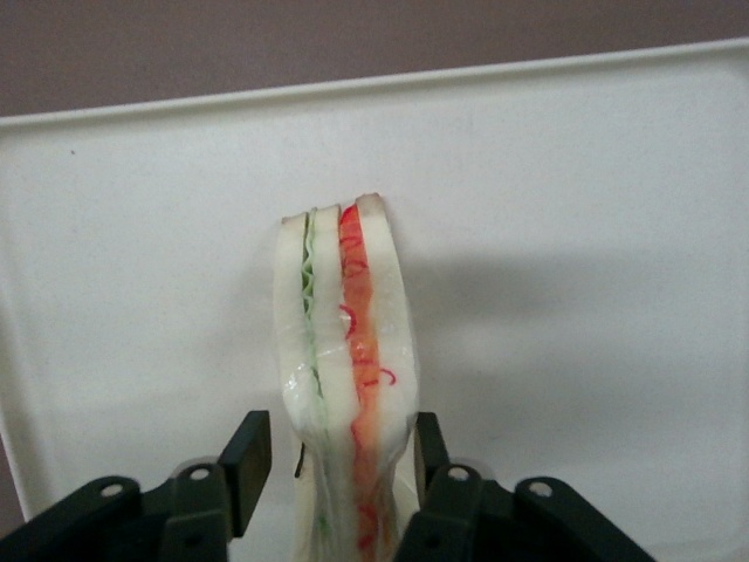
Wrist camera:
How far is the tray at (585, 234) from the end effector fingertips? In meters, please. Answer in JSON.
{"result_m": 0.144}

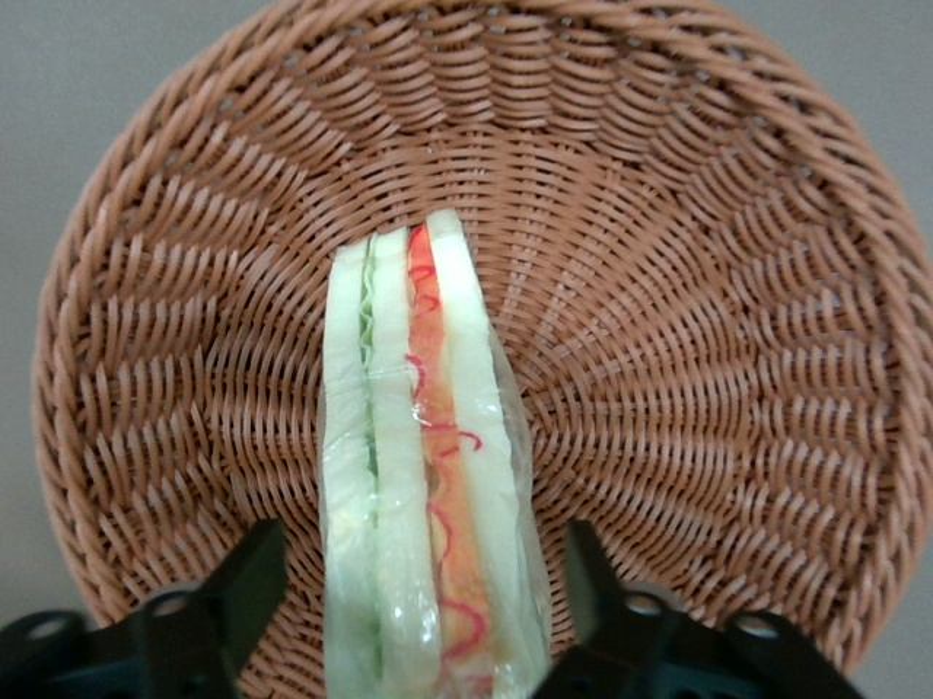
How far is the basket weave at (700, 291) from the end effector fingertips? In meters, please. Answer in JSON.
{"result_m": 0.137}

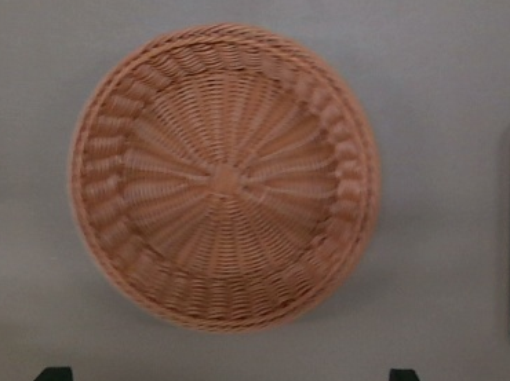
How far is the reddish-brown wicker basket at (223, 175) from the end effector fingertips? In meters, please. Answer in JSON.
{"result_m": 0.392}

